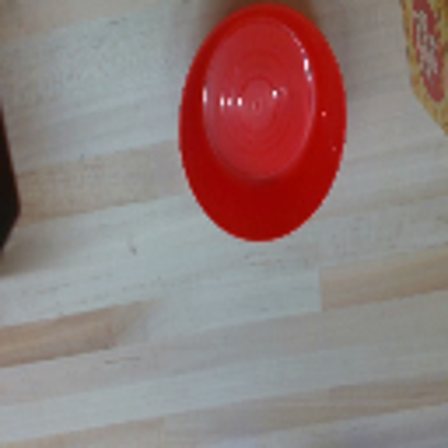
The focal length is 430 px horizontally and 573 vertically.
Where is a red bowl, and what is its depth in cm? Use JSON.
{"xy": [264, 110], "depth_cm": 32.9}
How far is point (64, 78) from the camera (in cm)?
32.5
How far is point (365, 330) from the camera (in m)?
0.404
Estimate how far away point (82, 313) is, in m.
0.396
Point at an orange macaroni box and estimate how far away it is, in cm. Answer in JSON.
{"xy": [418, 29], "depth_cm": 28.2}
